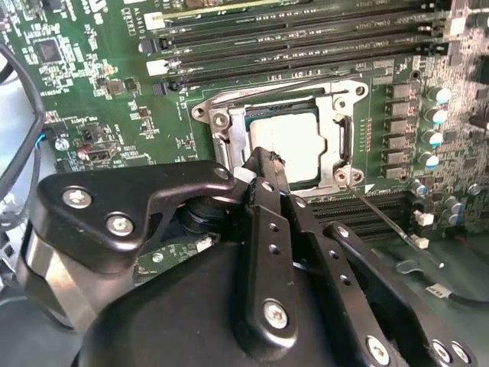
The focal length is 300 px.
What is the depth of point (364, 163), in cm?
20.0
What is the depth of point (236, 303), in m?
0.07
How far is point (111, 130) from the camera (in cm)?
18.6
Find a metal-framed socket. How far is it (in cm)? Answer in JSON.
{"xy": [222, 123], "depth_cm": 17.9}
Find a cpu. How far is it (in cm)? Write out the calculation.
Pixel: (289, 144)
Opposite edges: (282, 114), (295, 183)
Apparent size = √((295 - 282)² + (183 - 114)²) = 70 px
Physical size ≈ 4.5 cm
Depth = focal length · physical size / apparent size = 300 · 4.5 / 70 = 19.3 cm
